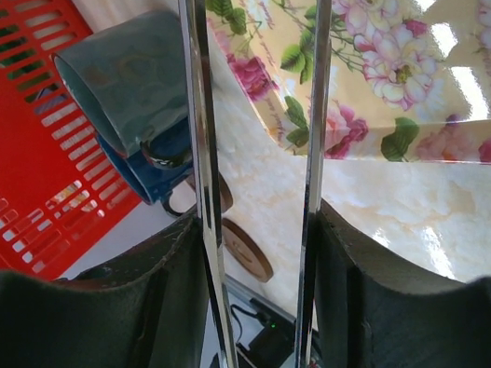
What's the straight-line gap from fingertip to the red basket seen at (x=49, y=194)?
36 cm.
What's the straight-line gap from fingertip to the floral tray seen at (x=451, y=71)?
9 cm.
